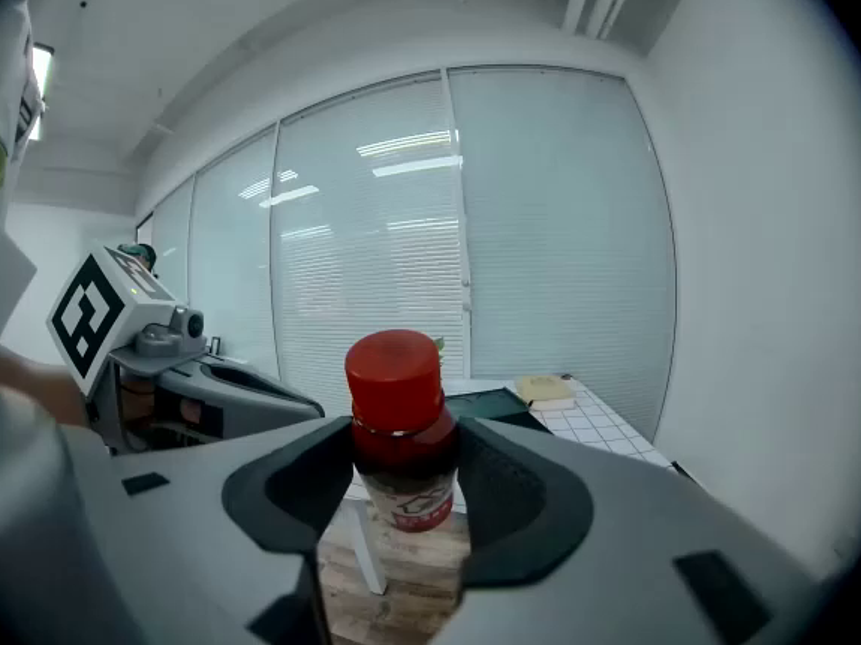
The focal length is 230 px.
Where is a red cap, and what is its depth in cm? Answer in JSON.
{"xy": [391, 367], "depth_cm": 8.6}
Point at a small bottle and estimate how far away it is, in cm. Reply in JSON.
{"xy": [405, 428], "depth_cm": 8.5}
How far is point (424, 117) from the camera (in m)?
0.952
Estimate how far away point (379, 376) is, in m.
0.082
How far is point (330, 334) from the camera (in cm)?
115.9
